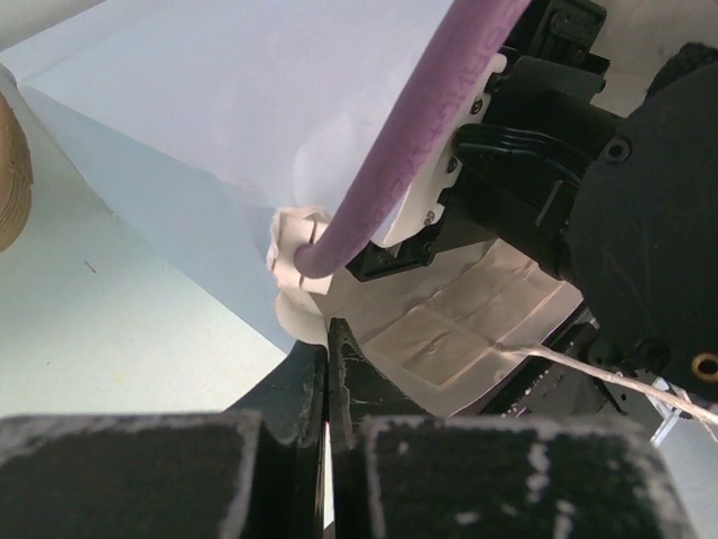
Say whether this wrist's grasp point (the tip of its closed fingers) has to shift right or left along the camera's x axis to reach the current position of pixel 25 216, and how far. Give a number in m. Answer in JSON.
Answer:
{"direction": "left", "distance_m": 0.177}

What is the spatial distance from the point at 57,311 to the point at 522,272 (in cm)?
27.8

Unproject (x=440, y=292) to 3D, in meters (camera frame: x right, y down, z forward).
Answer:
(0.039, 0.011, 0.233)

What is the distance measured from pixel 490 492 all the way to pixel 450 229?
0.158 m

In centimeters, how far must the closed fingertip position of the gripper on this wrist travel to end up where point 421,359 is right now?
7.4

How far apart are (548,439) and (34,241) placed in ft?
1.130

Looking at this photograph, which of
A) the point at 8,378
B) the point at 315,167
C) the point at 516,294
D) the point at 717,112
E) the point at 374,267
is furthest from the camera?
the point at 8,378

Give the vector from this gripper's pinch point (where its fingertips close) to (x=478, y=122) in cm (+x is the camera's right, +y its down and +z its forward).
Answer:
(4.8, -6.6, 1.0)

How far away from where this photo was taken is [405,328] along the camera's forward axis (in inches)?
8.64

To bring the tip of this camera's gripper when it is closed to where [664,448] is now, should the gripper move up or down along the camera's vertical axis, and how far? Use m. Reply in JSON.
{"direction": "down", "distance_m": 0.150}

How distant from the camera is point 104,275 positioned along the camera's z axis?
308 mm

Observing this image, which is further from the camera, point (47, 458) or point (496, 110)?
point (496, 110)

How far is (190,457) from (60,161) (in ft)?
1.140

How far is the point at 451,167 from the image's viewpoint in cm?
16.5

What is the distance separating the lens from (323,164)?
0.114m

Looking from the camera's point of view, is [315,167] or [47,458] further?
[315,167]

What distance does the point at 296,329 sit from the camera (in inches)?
4.91

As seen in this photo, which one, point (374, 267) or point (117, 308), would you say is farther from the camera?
point (117, 308)

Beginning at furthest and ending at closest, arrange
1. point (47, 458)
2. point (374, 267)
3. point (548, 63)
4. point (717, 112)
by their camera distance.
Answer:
point (374, 267) → point (548, 63) → point (717, 112) → point (47, 458)

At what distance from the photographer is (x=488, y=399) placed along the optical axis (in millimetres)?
403

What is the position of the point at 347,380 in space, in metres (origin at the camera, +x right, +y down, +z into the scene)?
(-0.002, 0.022, 0.094)

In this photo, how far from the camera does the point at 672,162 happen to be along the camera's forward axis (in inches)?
3.29

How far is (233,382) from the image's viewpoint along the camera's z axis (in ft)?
1.074

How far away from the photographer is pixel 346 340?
0.120 m

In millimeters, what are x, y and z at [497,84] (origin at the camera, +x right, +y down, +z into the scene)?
(43, -57, 151)

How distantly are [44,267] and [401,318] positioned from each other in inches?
9.16

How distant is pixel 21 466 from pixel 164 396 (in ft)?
1.004
